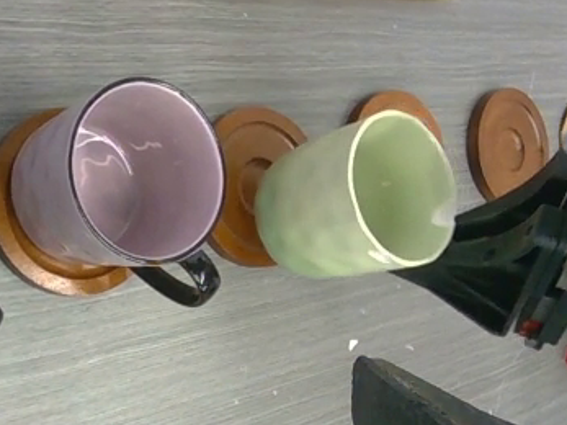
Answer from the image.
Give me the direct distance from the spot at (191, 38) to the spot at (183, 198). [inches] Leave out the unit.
5.7

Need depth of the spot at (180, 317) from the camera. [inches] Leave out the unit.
17.7

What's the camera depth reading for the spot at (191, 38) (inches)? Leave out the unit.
18.7

